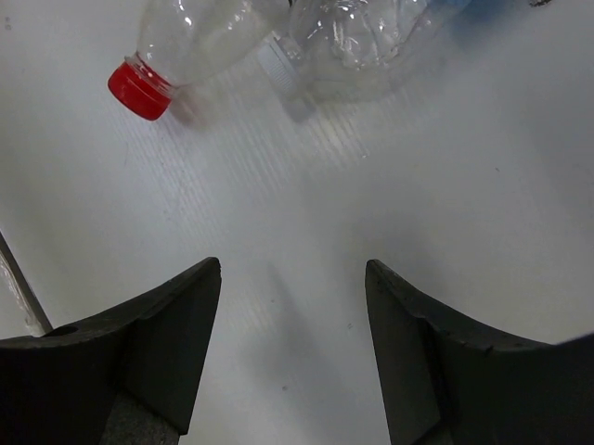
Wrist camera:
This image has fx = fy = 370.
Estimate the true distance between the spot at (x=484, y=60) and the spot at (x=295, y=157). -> ~124 millimeters
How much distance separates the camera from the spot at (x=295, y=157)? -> The spot at (x=295, y=157) sits about 228 millimeters away.
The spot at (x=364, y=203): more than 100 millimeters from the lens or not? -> Yes
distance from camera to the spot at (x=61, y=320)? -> It's 260 millimeters away.
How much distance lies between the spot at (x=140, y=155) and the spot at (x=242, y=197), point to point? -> Roughly 75 millimeters in a straight line.
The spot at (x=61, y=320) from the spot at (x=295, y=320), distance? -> Roughly 171 millimeters in a straight line.
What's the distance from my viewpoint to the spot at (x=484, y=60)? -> Estimated at 209 millimeters.
